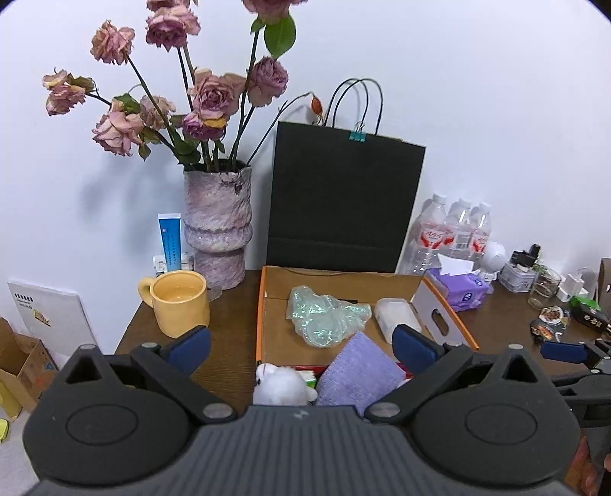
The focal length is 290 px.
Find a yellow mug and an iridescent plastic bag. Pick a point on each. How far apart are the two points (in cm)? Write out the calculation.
Yellow mug: at (185, 312), depth ≈ 40.6 cm
Iridescent plastic bag: at (325, 319), depth ≈ 45.1 cm
Difference across the image ≈ 21.6 cm
Depth difference = 45.1 - 40.6 = 4.5 cm
Straight-line distance = √(difference across the image² + depth difference²) = √(21.6² + 4.5²) = 22.1 cm
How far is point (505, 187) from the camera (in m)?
0.607
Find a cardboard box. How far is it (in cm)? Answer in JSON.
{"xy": [281, 345], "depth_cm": 44.5}
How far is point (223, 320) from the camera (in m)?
0.486
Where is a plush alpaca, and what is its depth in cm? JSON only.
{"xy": [281, 386], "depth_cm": 24.5}
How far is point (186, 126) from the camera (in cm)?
31.9
